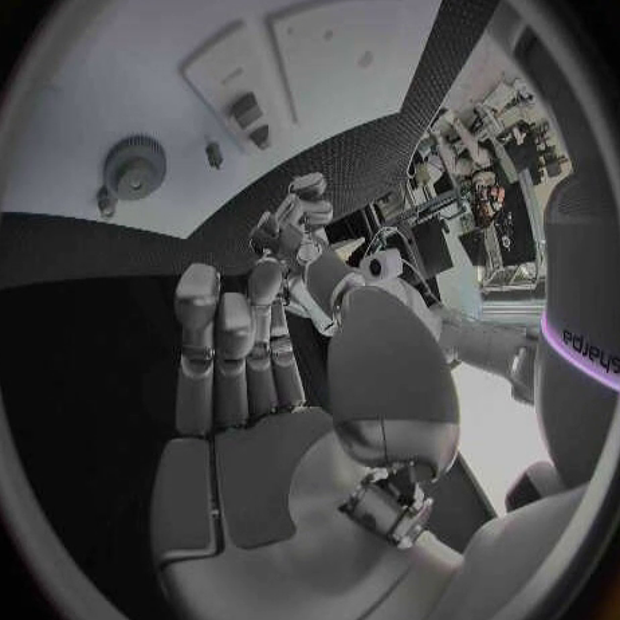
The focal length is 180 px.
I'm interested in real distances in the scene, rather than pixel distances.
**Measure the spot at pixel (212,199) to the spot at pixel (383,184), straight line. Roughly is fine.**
About 0.46 m.

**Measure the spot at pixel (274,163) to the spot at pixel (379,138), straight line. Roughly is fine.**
About 0.19 m.

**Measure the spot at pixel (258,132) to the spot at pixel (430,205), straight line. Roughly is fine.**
About 1.17 m.

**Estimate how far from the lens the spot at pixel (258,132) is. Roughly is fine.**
Around 0.14 m.

